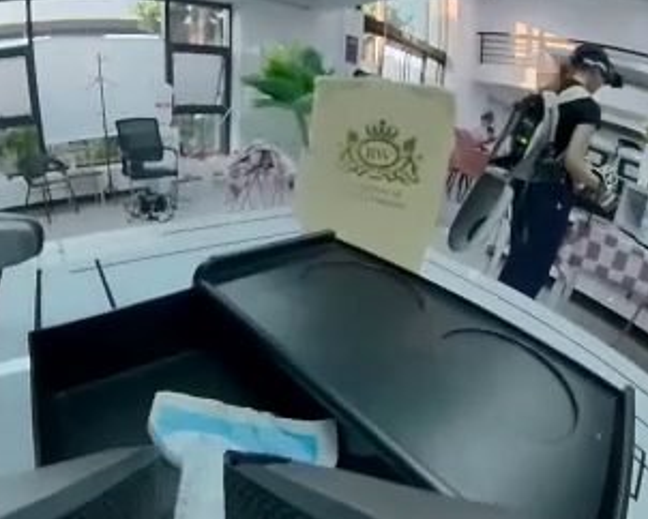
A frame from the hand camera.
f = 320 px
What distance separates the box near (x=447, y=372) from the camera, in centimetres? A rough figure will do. 17
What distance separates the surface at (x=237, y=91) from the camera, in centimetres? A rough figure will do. 409
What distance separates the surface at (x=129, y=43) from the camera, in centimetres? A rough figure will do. 303
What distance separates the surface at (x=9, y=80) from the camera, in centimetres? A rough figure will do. 220
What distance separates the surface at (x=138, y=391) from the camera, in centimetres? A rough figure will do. 18
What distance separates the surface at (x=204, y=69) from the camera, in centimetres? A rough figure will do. 384
